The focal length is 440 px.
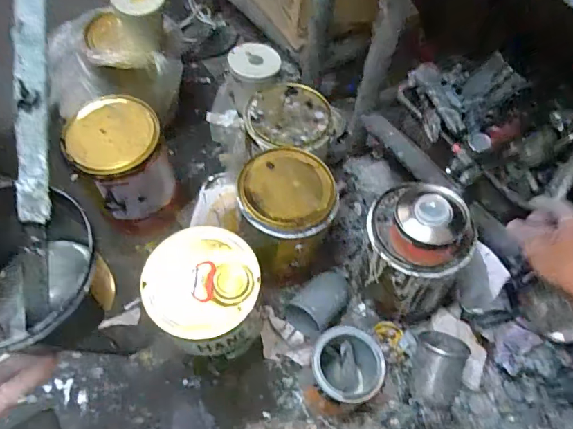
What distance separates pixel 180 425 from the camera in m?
0.719

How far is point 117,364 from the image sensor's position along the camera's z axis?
2.482 feet

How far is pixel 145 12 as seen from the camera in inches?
31.27

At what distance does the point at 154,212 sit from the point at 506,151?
63.8 cm

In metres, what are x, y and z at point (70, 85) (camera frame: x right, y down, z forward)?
(-0.459, -0.274, 0.944)

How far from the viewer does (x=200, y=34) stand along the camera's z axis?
1162 mm

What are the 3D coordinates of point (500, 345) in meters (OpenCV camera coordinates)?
(0.375, 0.230, 0.779)

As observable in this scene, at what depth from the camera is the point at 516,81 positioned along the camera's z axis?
770 millimetres

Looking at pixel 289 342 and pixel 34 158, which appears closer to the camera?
pixel 34 158

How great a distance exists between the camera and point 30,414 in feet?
2.285

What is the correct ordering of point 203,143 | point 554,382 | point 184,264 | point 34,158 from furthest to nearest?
1. point 203,143
2. point 554,382
3. point 184,264
4. point 34,158

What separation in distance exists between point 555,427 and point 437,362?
19.6 cm

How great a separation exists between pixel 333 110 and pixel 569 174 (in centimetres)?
52.7

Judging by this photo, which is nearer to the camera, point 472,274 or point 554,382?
point 554,382

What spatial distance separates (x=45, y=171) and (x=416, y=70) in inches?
26.51

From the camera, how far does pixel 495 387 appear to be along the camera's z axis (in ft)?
2.557

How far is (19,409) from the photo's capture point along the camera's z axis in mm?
692

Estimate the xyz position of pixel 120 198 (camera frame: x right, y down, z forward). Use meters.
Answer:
(-0.296, -0.029, 0.791)

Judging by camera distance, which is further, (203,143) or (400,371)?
(203,143)

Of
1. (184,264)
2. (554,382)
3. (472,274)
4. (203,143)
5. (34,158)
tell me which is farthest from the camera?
(203,143)

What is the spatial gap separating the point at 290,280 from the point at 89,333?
1.173 ft

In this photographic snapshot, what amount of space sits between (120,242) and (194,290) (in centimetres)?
30.2

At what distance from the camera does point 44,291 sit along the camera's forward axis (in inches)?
13.04
